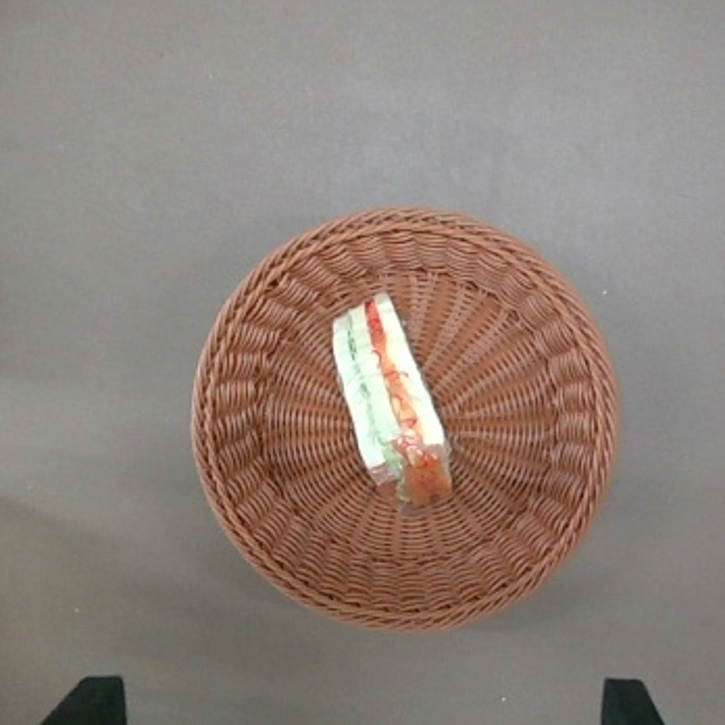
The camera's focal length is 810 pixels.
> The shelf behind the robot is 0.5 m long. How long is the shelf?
0.5 m
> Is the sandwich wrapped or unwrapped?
It is wrapped in clear plastic.
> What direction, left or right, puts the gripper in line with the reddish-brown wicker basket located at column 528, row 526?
Right, that's it.
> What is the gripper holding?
The gripper isn't holding anything.
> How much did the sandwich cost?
I can't tell its price from the photo.
